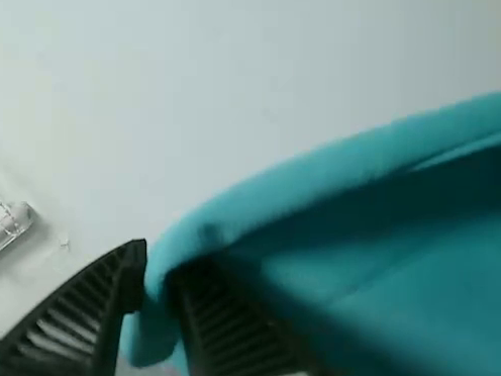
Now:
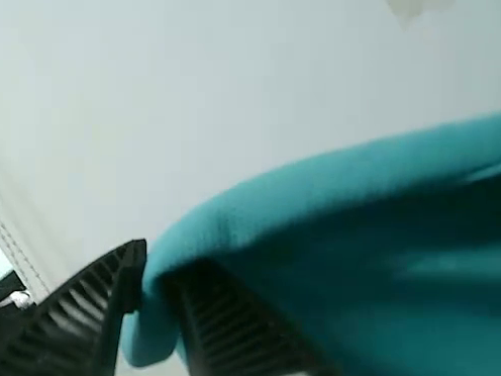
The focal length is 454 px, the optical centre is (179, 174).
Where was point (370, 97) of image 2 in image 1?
out of view
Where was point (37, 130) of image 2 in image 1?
out of view
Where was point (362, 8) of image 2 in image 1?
out of view
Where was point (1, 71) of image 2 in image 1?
out of view
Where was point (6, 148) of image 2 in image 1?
out of view
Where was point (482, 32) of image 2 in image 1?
out of view
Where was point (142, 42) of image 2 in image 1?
out of view
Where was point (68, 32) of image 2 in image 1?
out of view
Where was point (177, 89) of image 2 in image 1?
out of view
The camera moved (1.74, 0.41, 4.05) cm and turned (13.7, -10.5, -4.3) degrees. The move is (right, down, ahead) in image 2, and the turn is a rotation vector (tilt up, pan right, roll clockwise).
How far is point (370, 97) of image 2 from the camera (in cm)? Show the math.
Same point in image 1: out of view, so can't triangulate
Estimated depth ~ 51.8 cm
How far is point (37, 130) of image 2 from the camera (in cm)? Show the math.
Same point in image 1: out of view, so can't triangulate
Estimated depth ~ 64.2 cm
